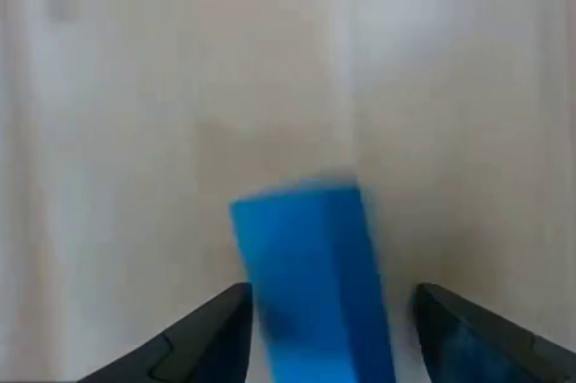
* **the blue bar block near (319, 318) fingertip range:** 2 cm
